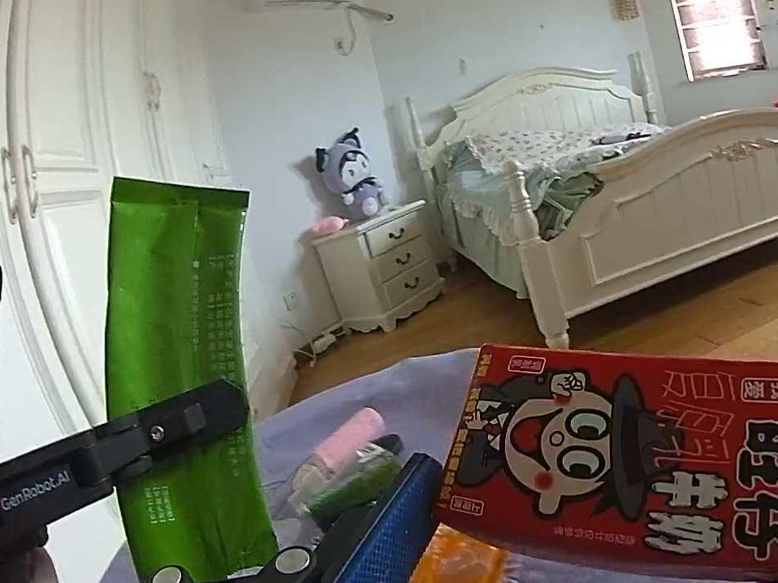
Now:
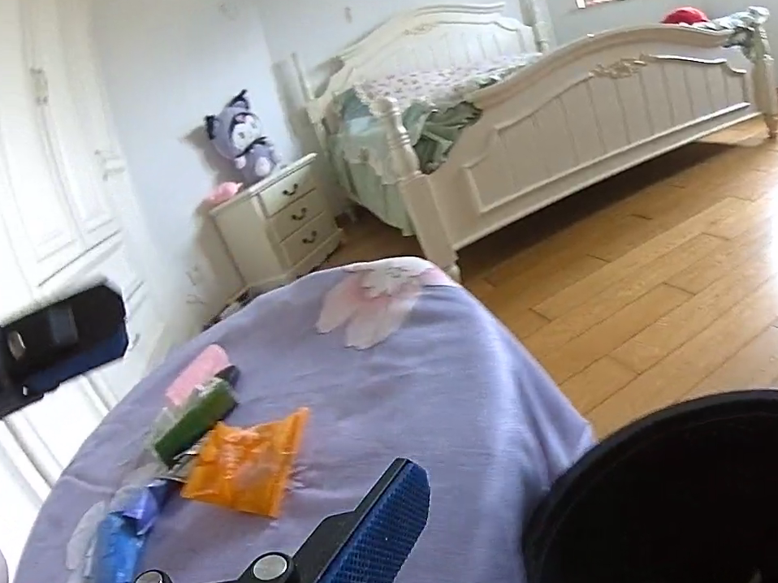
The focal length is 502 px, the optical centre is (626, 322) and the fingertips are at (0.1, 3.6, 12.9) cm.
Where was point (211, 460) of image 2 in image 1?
[427, 556]
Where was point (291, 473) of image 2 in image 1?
[505, 571]
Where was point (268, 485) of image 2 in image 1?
[481, 581]
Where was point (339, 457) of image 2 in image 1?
[560, 562]
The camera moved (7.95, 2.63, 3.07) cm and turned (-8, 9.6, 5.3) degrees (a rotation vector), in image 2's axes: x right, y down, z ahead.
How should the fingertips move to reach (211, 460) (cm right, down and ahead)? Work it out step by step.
Match in image 1: (427, 556)
Lens distortion: too large to triangulate
Depth by eye ≈ 19.0 cm
Right of the camera ≈ -22.1 cm
Down from the camera ≈ 7.4 cm
Offset = (right, down, depth) - fingertips = (-22.1, 7.4, 19.0) - (0.1, 3.6, 12.9) = (-22.2, 3.8, 6.1) cm
Between the fingers? no
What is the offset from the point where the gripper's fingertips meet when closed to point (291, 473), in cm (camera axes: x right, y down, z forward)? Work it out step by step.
Match in image 1: (505, 571)
Lens distortion: too large to triangulate
Depth by eye ≈ 20.8 cm
Right of the camera ≈ -17.4 cm
Down from the camera ≈ 7.8 cm
Offset = (right, down, depth) - fingertips = (-17.4, 7.8, 20.8) - (0.1, 3.6, 12.9) = (-17.5, 4.2, 7.9) cm
Between the fingers? no
